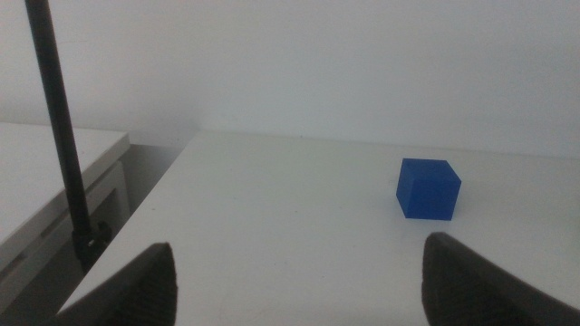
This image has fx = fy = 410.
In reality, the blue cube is 7.1 centimetres wide.
